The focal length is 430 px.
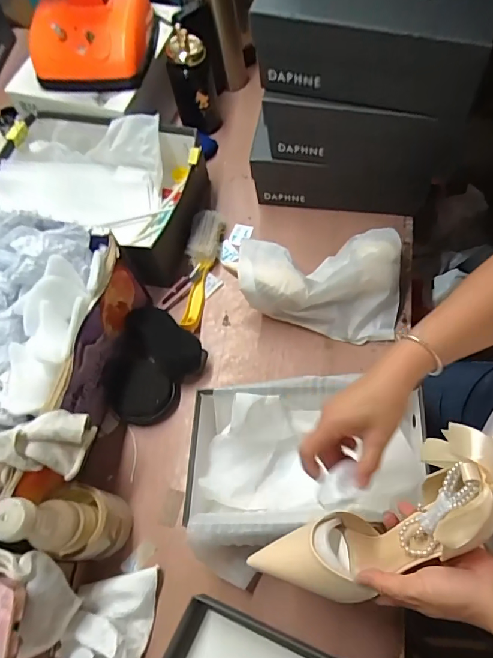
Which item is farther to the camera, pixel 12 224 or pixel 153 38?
pixel 153 38

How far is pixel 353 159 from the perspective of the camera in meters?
0.698

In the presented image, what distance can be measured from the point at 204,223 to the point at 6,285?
0.321 meters

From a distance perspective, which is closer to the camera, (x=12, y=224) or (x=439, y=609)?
(x=439, y=609)

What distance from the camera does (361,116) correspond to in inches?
25.76

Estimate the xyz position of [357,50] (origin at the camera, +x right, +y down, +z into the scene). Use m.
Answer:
(0.147, -0.333, 0.588)

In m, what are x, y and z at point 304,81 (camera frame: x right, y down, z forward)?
(0.091, -0.324, 0.654)

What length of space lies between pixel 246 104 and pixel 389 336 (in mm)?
620

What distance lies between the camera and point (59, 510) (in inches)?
19.46

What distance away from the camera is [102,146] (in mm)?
821

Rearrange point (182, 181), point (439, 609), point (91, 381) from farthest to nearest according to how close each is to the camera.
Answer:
point (182, 181) → point (91, 381) → point (439, 609)

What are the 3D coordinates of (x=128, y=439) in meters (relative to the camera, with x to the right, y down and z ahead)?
(-0.165, 0.172, 0.655)

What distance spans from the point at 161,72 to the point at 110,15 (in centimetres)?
9.4

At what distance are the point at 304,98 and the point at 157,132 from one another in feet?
0.896

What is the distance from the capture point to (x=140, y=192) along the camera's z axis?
0.831 metres

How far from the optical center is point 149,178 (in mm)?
856

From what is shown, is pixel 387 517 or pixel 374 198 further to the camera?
pixel 374 198

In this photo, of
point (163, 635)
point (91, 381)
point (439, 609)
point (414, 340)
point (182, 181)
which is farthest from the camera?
point (182, 181)

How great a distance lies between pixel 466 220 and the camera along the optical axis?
111.8cm

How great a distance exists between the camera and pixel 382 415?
0.377 m

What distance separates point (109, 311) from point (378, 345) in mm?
395

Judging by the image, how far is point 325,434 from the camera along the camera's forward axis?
394mm

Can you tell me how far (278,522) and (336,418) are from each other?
16.9cm
